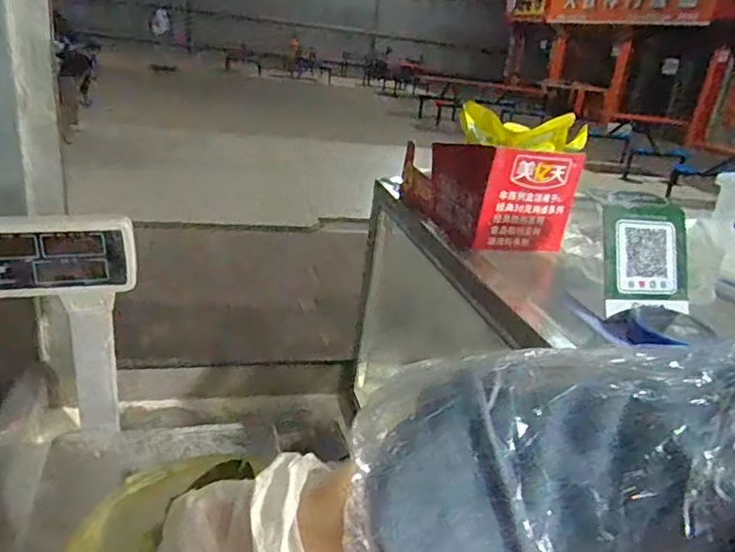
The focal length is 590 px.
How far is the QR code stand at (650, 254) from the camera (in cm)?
60.2
